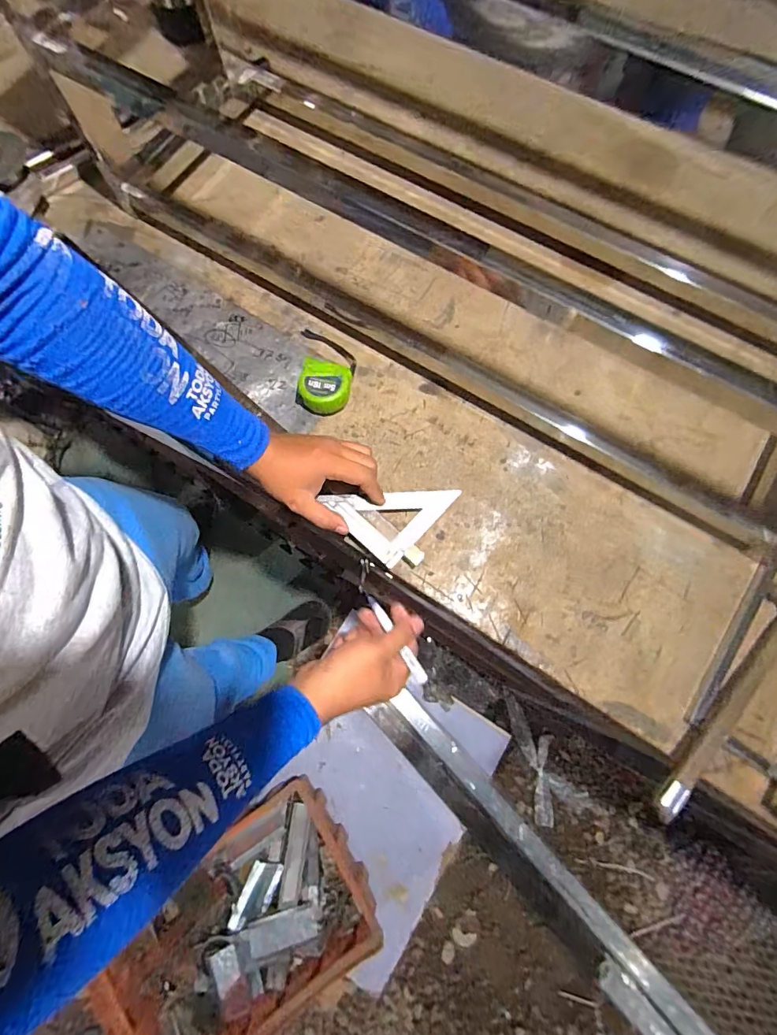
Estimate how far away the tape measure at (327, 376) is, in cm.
59.9
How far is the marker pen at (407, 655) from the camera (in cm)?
47.3
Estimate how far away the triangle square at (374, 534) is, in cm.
53.8
